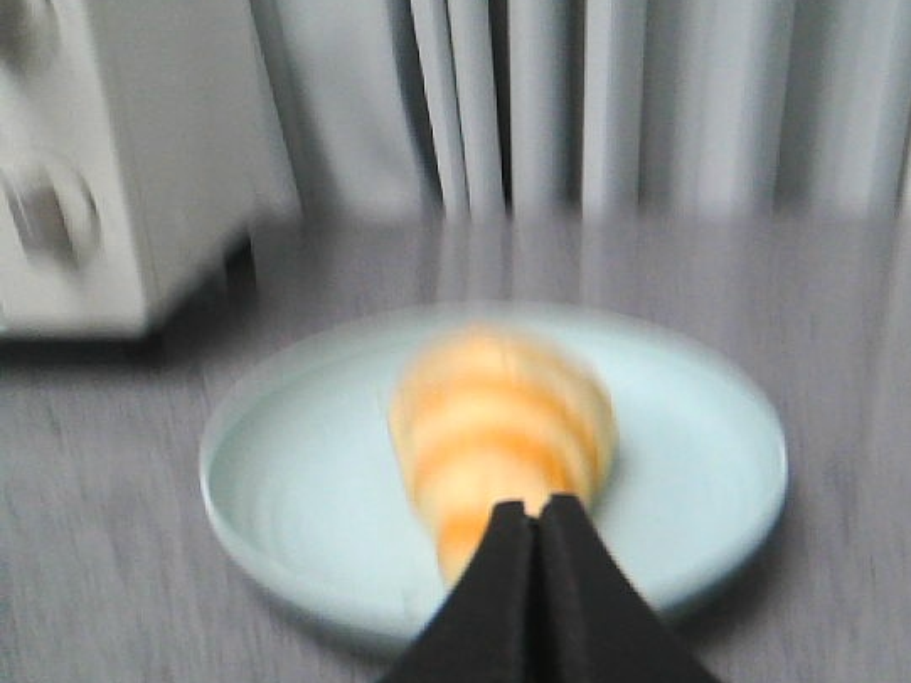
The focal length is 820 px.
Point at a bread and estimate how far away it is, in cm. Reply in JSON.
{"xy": [500, 429], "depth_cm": 26.3}
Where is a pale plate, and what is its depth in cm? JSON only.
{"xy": [708, 429], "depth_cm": 32.5}
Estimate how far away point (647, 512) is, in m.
0.29
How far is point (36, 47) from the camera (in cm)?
32.3
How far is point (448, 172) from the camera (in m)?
0.66
